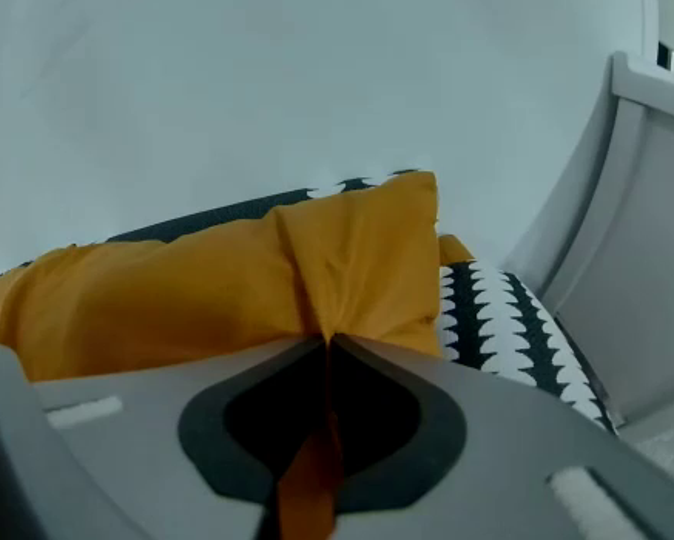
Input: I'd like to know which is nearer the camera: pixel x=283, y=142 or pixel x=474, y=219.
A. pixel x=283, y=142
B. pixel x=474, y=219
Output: A.
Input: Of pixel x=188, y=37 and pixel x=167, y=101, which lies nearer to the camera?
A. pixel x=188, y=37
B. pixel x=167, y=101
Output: A.
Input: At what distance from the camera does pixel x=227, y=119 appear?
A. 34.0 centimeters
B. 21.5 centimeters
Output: B.
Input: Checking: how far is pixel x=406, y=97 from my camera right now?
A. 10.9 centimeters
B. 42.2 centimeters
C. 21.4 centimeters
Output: C.
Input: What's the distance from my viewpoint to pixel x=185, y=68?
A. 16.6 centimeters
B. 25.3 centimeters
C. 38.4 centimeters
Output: A.
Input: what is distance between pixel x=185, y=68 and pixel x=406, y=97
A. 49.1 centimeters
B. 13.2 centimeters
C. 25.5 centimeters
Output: C.
